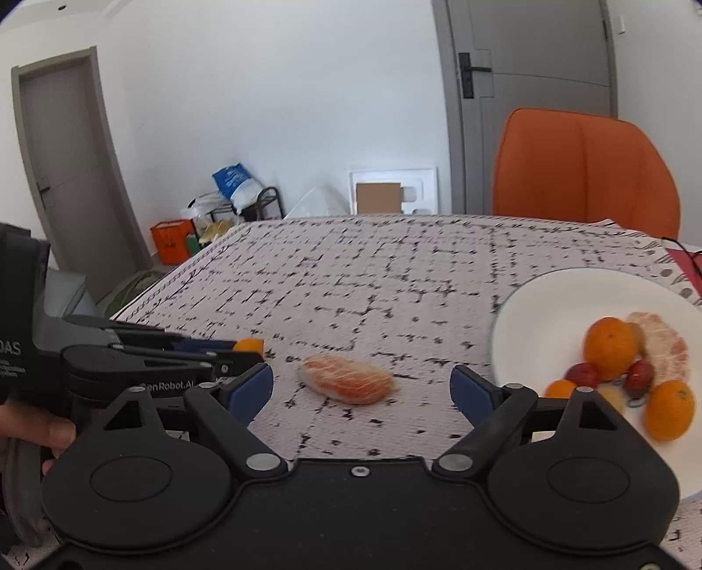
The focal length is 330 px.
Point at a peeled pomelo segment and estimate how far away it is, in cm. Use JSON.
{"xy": [347, 380], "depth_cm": 20.3}
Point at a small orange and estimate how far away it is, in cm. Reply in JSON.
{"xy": [610, 347], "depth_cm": 16.0}
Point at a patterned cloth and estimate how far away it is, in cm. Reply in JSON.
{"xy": [406, 295], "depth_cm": 29.5}
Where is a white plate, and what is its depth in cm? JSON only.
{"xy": [542, 323], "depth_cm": 21.2}
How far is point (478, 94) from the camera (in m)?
1.265
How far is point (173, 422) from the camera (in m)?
0.074
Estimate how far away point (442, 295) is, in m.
0.289
